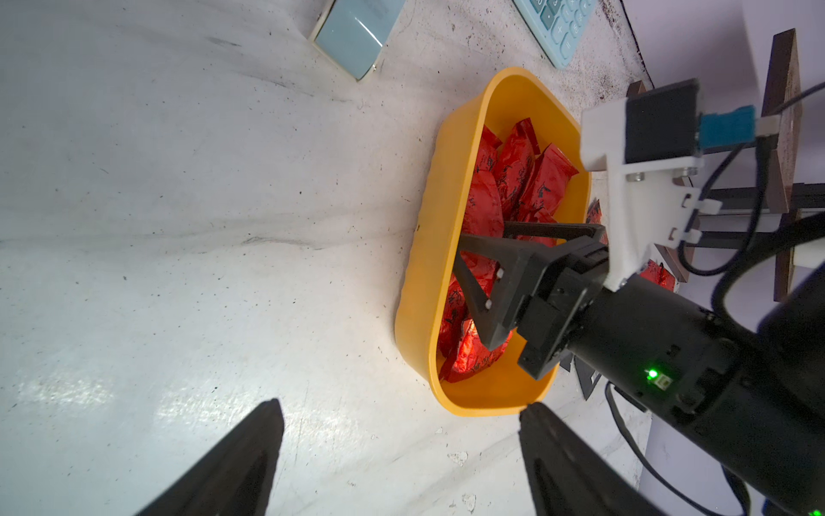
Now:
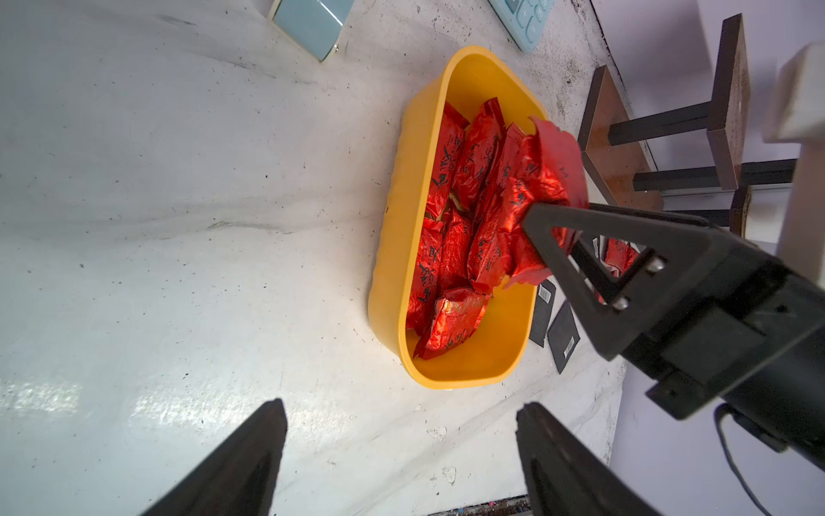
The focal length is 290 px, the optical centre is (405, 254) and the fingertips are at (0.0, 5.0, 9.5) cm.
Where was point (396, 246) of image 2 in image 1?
[431, 259]
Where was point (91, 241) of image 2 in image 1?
[135, 254]
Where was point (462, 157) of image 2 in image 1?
[495, 177]
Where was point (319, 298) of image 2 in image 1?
[346, 314]
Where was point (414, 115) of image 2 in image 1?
[448, 133]
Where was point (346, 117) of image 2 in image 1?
[379, 134]
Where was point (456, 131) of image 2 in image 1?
[488, 151]
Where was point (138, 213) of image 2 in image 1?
[179, 228]
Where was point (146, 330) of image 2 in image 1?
[180, 343]
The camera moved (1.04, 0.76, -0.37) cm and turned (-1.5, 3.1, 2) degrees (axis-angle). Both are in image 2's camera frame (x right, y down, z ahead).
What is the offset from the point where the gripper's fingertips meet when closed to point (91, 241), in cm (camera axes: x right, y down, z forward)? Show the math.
Same point in image 1: (135, 254)
Lens distortion: small
Without the rotation = (135, 254) rotated by (1.5, -3.1, -2) degrees = (104, 256)
Shift in y = 256 − 241 = 15 px
Pixels from centre = 256 − 254 = 2 px
Depth = (focal length × move down − pixels from centre × move ahead) ÷ shift = (290 × 0.76 − 2 × (-0.37)) ÷ 15 = (220.4 − (-0.74)) ÷ 15 = 221.14 ÷ 15 = 14.7 cm
Right of the camera = (x − centre x) × depth ÷ focal length = (91 − 405) × 14.7 ÷ 290 = -15.9 cm
Down from the camera = (y − centre y) × depth ÷ focal length = (241 − 254) × 14.7 ÷ 290 = -0.7 cm
From the fingertips = (right, down, depth) − fingertips = (-15.9, -0.7, 14.7) − (0.0, 5.0, 9.5) = (-15.9, -5.7, 5.2) cm
Is that point where the fingertips would close? no
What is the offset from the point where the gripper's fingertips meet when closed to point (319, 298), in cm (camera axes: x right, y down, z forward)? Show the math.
Same point in image 1: (346, 314)
Lens distortion: small
Without the rotation = (346, 314) rotated by (1.5, -3.1, -2) degrees = (332, 309)
Shift in x = 332 − 319 = 13 px
Pixels from centre = 332 − 405 = -73 px
Depth = (focal length × move right − pixels from centre × move ahead) ÷ shift = (290 × 1.04 − (-73) × (-0.37)) ÷ 13 = (301.6 − 27.01) ÷ 13 = 274.59 ÷ 13 = 21.1 cm
Right of the camera ≈ -6.3 cm
Down from the camera ≈ 3.0 cm
From the fingertips = (right, down, depth) − fingertips = (-6.3, 3.0, 21.1) − (0.0, 5.0, 9.5) = (-6.3, -2.0, 11.6) cm
Is that point where the fingertips would close? no
